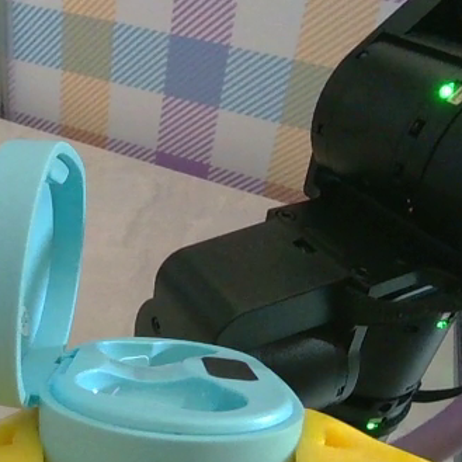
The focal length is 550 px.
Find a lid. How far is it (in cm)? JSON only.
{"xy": [17, 287], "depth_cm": 6.5}
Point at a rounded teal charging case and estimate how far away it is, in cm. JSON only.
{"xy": [170, 436], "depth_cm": 6.4}
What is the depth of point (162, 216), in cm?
65.5
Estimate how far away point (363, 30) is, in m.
0.67
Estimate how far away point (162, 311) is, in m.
0.18
